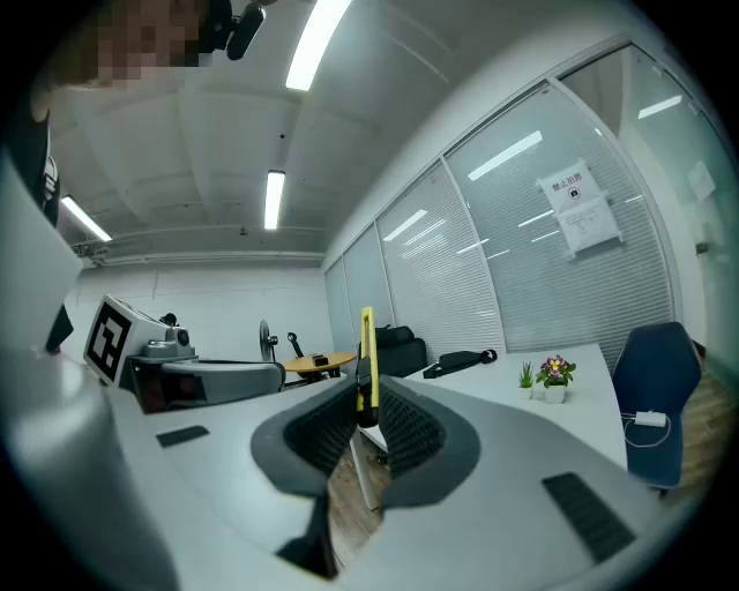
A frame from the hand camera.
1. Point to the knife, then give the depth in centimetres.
(365, 358), 12 centimetres
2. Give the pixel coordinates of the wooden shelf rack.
no wooden shelf rack visible
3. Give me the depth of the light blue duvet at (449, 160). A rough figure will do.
light blue duvet not visible
